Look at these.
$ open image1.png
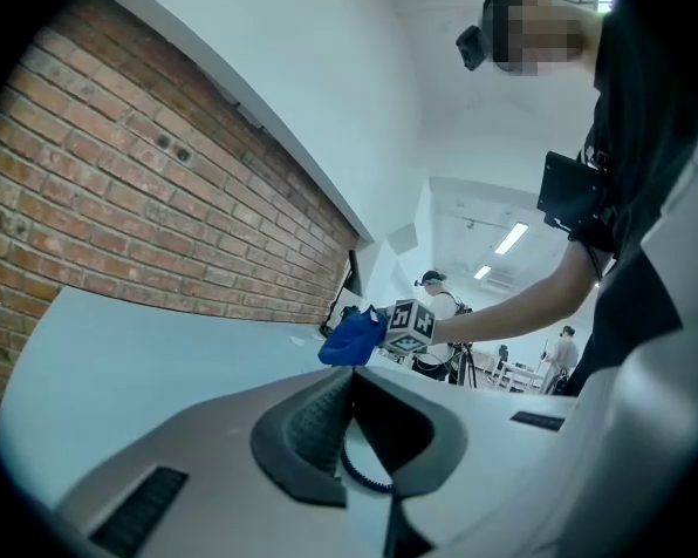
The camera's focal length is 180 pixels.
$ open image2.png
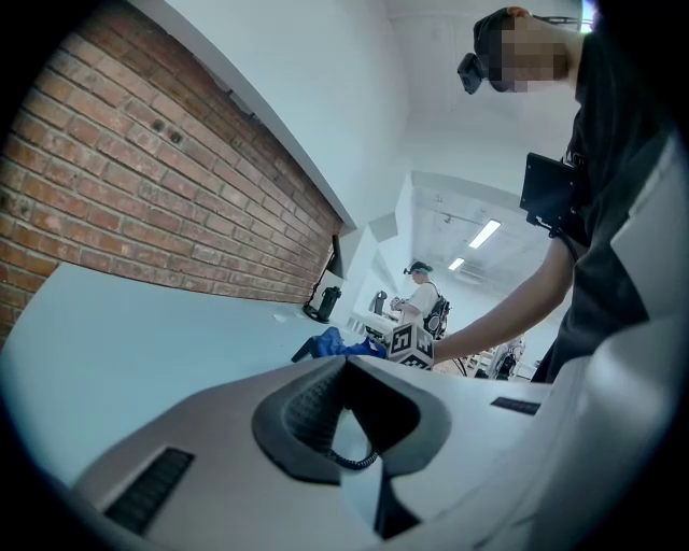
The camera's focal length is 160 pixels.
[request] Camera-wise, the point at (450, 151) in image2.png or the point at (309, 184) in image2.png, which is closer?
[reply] the point at (309, 184) in image2.png
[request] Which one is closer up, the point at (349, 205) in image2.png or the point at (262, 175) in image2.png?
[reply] the point at (262, 175) in image2.png
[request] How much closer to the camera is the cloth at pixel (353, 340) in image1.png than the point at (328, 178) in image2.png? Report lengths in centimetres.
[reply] 33.8 cm
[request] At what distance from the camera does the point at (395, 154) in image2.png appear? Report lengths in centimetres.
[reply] ~127.4 cm
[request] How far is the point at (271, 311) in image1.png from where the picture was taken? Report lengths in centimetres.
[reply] ~78.4 cm
